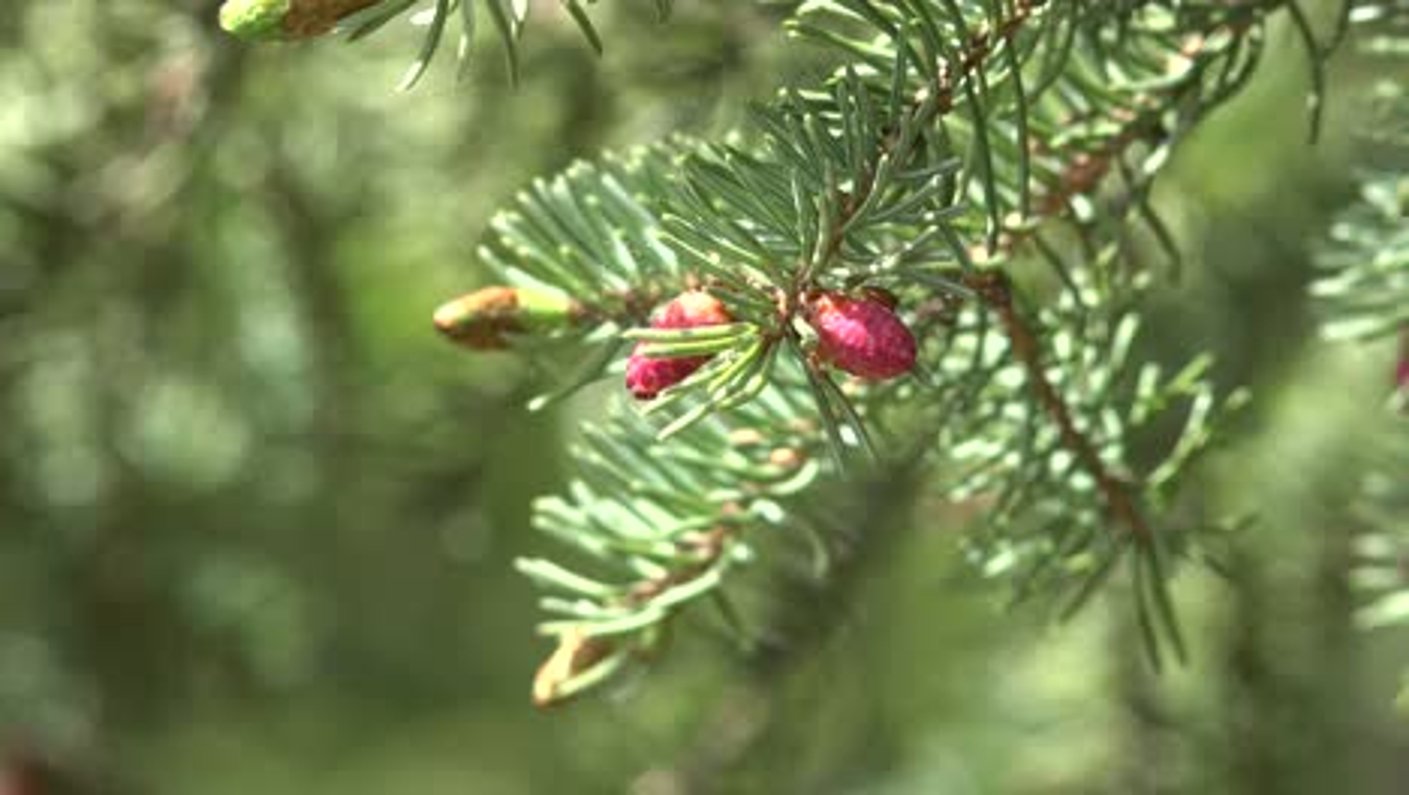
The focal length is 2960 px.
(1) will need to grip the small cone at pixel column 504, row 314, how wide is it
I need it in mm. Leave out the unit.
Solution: 8
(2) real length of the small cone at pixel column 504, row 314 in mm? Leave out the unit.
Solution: 19
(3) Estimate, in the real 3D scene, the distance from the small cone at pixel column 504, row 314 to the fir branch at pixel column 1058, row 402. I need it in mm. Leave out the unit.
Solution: 77
